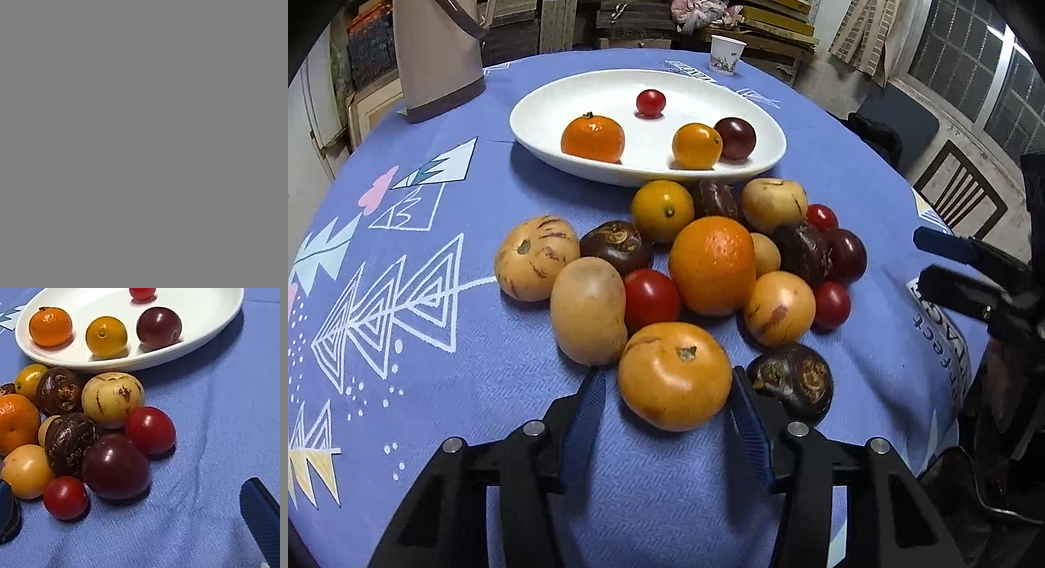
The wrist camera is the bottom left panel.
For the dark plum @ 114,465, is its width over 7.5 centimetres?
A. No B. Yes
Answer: A.
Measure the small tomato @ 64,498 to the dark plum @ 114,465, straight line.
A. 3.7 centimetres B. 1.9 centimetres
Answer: A.
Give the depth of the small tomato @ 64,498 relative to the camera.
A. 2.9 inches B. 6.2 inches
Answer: B.
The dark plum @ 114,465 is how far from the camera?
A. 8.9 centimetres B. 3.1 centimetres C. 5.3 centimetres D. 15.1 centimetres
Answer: D.
